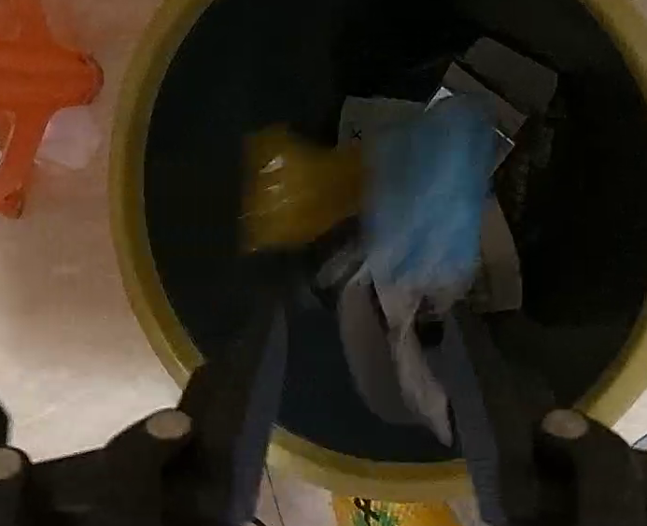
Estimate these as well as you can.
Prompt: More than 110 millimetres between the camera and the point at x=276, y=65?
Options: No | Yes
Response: Yes

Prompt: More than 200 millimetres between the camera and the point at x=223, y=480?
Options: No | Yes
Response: No

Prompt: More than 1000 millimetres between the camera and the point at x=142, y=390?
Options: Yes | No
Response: No

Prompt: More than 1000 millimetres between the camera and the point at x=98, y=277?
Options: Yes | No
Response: No

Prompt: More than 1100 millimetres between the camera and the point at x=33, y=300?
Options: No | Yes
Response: No

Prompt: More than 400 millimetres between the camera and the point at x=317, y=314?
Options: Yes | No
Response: No

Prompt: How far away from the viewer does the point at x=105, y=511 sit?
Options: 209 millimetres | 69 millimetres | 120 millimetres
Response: 69 millimetres

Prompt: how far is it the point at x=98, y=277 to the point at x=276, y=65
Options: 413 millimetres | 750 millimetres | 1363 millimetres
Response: 413 millimetres

